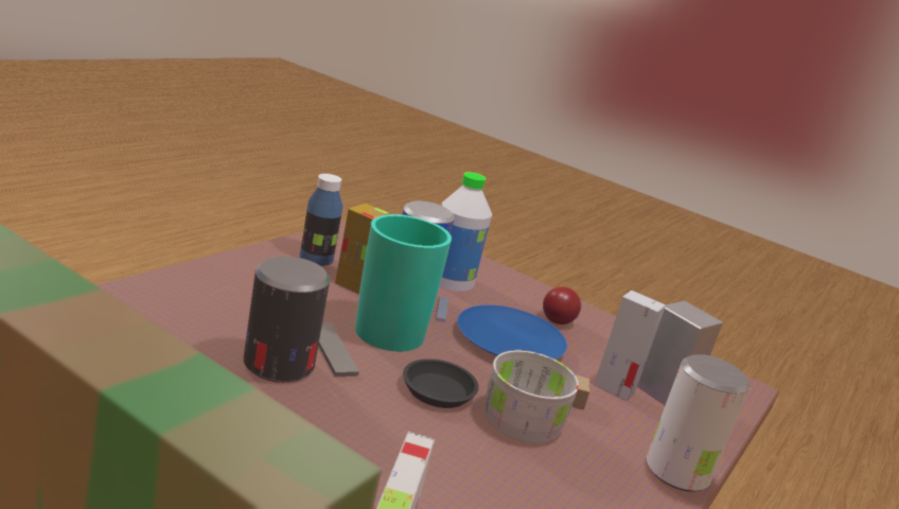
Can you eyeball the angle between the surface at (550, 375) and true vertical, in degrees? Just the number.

1

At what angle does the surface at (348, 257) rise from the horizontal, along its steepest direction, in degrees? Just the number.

90

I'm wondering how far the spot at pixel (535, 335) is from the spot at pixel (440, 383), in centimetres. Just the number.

20

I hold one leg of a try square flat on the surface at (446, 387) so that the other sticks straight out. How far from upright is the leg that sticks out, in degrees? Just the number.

0

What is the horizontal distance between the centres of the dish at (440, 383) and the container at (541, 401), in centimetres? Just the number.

9

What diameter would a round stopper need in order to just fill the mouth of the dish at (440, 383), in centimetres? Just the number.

7

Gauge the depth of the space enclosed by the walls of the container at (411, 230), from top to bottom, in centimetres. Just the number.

13

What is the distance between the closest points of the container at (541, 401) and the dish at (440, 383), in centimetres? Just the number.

1

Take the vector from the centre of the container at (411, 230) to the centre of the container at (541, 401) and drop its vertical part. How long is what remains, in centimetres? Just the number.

20

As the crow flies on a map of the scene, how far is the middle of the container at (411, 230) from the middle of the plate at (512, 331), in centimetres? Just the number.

15

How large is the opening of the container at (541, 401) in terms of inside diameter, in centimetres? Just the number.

9

